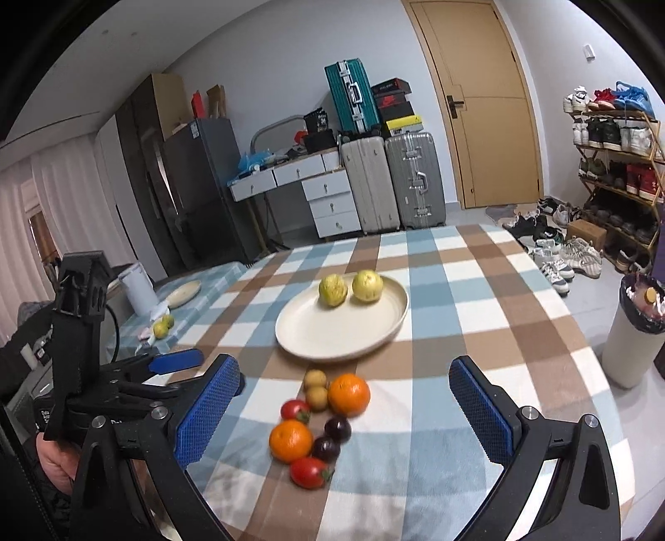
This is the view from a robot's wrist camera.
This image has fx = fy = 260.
In three-dimensional space, how far apart are the surface at (518, 375) and the surface at (210, 124)? In m, please. Digits only. Answer: 2.465
In three-dimensional space, how far apart are the surface at (341, 210) and the surface at (227, 459)? In m, please. Digits only. Answer: 1.787
In three-dimensional space, how far apart are the surface at (250, 435) and the surface at (214, 92)? In m, please. Digits only. Answer: 2.815
Find the depth of the surface at (210, 124). In m, please. Digits only. Answer: 1.645
